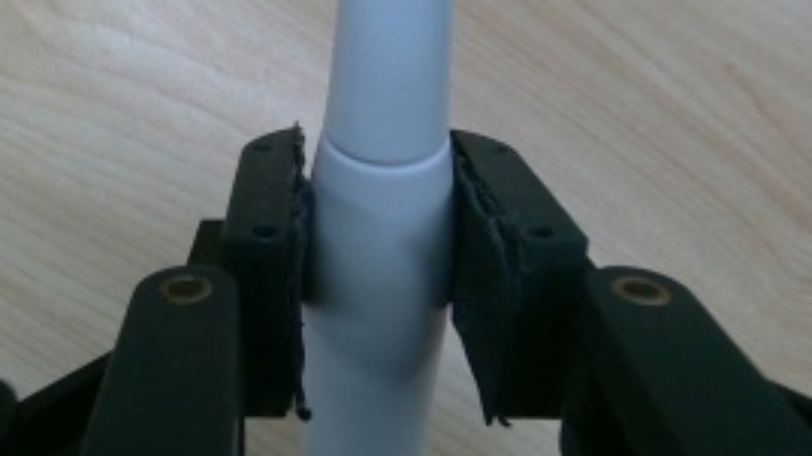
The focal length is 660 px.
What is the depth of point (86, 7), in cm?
20.5
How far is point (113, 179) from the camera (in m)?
0.197
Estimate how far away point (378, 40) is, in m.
0.081
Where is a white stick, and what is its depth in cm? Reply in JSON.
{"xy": [381, 167], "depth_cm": 8.5}
